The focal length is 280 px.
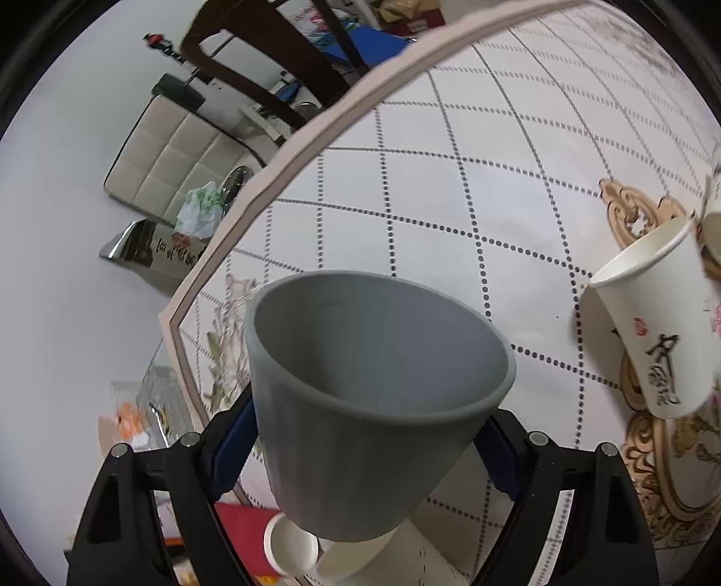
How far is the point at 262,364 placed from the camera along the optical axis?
0.192ft

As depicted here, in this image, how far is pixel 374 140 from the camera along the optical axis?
20.9 centimetres

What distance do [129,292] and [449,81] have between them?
80.0 cm

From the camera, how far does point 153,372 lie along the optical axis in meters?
0.310

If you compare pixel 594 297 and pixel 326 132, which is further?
pixel 326 132

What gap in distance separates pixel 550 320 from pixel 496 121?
158 millimetres

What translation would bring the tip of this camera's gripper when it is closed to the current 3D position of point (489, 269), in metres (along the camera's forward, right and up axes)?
(0.031, 0.080, 0.058)

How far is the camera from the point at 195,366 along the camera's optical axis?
27.8cm

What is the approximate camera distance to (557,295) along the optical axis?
0.140 metres

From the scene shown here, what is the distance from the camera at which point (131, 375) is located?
1.401 feet

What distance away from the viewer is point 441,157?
0.182 meters

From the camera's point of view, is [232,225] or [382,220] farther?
[232,225]

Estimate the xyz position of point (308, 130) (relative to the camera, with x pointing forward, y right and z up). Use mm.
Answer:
(244, -57, 183)

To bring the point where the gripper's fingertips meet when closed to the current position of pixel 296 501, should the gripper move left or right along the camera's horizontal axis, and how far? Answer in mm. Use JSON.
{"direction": "left", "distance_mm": 23}

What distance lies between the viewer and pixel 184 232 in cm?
68.3

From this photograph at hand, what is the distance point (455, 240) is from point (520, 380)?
0.099 m

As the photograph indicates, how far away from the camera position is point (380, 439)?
2.08 inches

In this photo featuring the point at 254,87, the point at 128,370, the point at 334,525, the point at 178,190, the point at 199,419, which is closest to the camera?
the point at 334,525

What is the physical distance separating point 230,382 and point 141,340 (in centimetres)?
47.1

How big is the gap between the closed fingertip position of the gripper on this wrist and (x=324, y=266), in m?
0.110

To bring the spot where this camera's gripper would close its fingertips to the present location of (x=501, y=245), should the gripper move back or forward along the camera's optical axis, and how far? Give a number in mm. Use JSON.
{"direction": "forward", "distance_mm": 28}

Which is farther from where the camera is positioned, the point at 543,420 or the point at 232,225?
the point at 232,225

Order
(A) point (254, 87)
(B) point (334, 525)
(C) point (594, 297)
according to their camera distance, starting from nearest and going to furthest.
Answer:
(B) point (334, 525) → (C) point (594, 297) → (A) point (254, 87)

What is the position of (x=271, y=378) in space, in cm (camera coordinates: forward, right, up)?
(5.7, -2.0, -1.6)

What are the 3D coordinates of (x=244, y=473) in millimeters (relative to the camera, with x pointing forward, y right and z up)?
(229, -121, -172)

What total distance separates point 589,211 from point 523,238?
0.058 m

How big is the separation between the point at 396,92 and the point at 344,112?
57mm
